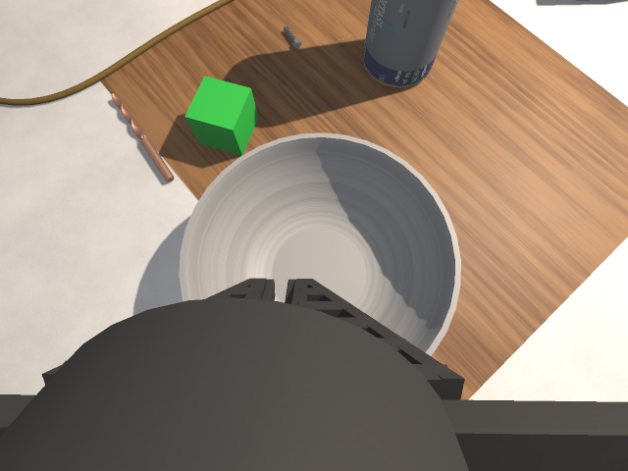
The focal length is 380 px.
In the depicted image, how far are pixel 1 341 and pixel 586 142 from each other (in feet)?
1.352

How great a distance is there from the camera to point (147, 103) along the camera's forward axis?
0.286 metres

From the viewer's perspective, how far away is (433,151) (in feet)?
0.891

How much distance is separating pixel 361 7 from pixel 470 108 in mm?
124

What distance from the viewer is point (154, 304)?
0.792 ft

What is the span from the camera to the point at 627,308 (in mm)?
238

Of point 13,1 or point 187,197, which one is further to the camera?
point 13,1

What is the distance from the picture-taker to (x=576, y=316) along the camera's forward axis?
0.237m

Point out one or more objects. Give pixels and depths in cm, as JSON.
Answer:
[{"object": "cube", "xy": [223, 115], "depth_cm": 24.4}, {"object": "bowl", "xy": [330, 232], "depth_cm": 25.0}, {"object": "bolt", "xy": [294, 41], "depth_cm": 29.4}]

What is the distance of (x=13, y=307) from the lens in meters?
0.241

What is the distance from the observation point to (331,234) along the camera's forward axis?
0.819ft

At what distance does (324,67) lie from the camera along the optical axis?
0.294 metres

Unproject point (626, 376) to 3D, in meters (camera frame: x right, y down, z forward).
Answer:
(0.186, 0.084, 0.226)

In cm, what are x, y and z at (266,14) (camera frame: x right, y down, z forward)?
(-3.9, -18.0, 31.0)

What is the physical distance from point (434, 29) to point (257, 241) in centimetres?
17.2

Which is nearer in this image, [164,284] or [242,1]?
[164,284]

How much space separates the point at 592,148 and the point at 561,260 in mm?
90
